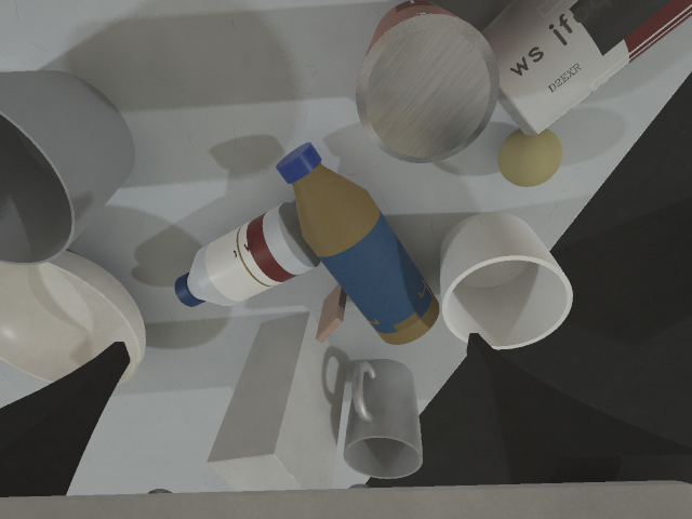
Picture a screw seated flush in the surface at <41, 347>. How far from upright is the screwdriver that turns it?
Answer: around 54°
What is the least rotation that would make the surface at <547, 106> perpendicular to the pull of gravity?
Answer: around 24°
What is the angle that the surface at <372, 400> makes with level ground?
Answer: around 87°
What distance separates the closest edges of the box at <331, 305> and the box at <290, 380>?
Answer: around 0.021 metres
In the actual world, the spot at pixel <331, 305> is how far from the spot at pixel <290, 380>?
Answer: around 0.072 metres
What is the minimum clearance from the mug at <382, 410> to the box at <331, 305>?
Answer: around 0.052 metres
